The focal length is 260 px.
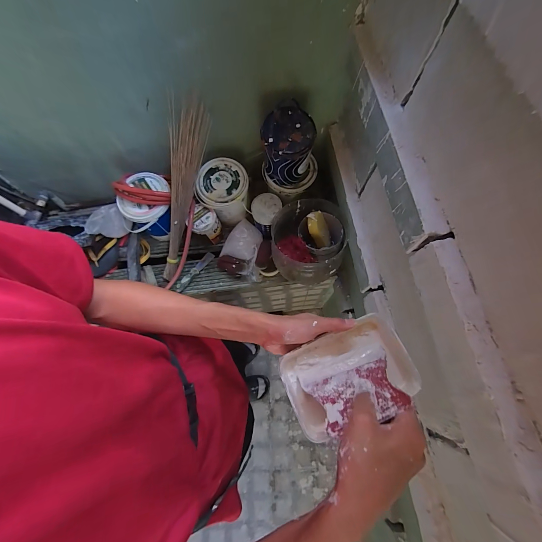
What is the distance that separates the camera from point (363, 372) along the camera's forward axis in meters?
0.33

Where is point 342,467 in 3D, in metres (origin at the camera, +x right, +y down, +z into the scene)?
(0.064, 0.179, 0.236)

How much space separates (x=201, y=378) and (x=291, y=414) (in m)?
1.03

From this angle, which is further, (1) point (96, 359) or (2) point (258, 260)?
(2) point (258, 260)

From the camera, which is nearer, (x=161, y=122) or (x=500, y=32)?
(x=500, y=32)

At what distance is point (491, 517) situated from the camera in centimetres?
34.5

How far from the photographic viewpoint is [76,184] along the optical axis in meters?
0.96

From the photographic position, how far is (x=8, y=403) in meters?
0.15

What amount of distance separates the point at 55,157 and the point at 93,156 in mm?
116

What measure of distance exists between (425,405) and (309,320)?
0.36 meters

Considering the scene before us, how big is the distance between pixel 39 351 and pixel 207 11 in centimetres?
74.0

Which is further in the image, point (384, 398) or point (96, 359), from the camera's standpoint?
point (384, 398)

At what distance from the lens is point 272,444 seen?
124.3cm

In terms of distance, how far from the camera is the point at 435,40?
405mm

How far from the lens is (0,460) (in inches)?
5.63

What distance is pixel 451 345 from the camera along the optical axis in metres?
0.40

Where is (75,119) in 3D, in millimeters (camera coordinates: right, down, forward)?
(-554, -429, 737)

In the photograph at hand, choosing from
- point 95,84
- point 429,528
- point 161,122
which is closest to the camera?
point 429,528

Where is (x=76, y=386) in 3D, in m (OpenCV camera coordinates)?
(-0.149, 0.088, 0.199)

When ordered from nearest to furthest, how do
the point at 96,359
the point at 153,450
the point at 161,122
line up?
the point at 96,359, the point at 153,450, the point at 161,122

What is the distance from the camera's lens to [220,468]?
369 millimetres

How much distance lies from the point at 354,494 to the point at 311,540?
0.05 meters

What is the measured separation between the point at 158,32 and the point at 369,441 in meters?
0.86
